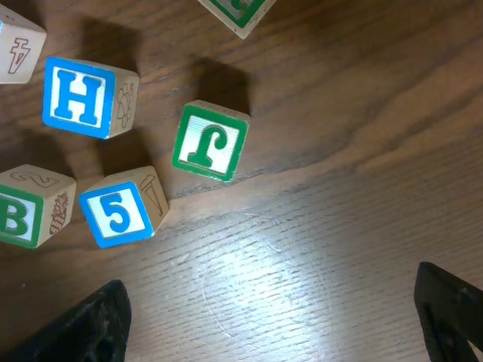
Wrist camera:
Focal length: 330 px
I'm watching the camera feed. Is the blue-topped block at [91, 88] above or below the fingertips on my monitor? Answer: above
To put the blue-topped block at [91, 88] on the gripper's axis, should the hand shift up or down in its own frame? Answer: up
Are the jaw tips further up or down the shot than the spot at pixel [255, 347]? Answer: up
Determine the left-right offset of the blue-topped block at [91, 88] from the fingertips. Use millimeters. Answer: 74 mm to the left
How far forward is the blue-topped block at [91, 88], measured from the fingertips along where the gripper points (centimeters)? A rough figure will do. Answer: 7 cm
